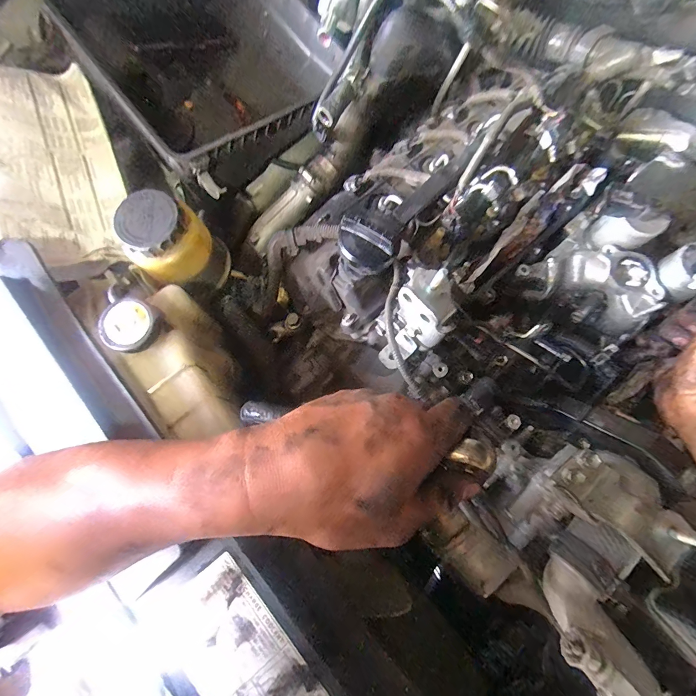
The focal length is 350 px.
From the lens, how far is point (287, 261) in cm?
42.6

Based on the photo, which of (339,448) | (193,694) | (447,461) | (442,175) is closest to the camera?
(339,448)

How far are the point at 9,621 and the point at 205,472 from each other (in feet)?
0.889

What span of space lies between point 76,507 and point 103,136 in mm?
535

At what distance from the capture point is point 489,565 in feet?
1.227

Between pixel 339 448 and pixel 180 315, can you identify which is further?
pixel 180 315

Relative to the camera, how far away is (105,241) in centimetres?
45.3

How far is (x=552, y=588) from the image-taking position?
299mm

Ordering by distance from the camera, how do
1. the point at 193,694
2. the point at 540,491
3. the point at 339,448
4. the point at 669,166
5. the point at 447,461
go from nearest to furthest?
the point at 339,448 < the point at 447,461 < the point at 193,694 < the point at 540,491 < the point at 669,166

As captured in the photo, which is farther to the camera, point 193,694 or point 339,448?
point 193,694

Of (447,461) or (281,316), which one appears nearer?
(447,461)

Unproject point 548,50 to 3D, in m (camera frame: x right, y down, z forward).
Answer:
(0.282, -0.420, 0.500)

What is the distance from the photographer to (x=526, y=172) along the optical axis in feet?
1.718

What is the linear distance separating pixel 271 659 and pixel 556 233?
581 mm

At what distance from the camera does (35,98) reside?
48.7 centimetres

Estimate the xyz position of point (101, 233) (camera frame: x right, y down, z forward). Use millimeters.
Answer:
(-319, -148, 458)

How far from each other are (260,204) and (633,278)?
543 mm

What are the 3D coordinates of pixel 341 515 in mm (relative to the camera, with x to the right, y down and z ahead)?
(-4, 91, 193)

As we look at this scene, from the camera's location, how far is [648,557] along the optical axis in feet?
0.879

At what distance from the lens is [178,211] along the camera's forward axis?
35.1 centimetres

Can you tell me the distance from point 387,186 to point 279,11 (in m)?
0.376

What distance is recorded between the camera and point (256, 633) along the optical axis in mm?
268

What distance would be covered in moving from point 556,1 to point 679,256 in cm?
37.6
